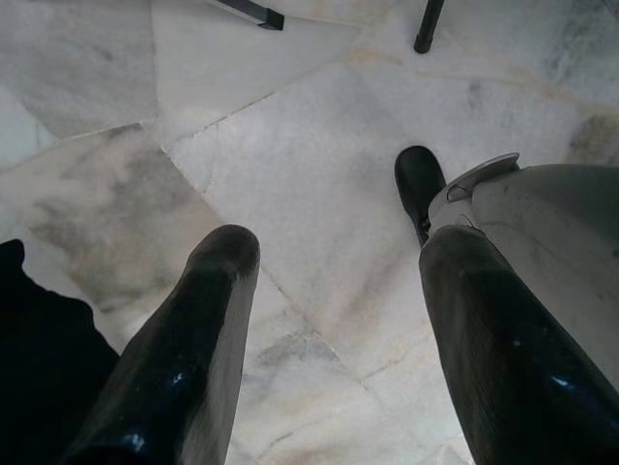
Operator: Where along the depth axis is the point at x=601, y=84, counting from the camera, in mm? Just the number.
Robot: 536
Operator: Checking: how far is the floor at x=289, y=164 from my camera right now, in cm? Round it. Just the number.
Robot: 60
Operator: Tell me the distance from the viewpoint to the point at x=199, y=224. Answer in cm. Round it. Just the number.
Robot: 64
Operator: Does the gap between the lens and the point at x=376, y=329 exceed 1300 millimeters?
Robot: No
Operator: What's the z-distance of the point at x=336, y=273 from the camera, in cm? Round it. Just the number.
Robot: 63
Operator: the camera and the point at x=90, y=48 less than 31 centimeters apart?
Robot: No
